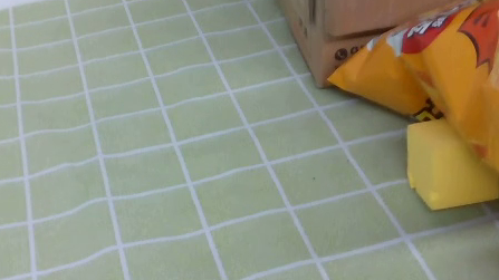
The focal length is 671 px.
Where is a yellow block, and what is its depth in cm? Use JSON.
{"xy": [451, 163], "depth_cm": 34.8}
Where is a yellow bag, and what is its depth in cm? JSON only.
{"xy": [486, 51], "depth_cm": 30.4}
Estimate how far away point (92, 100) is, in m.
0.49
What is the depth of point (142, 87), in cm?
49.4
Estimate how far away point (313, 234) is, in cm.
36.7
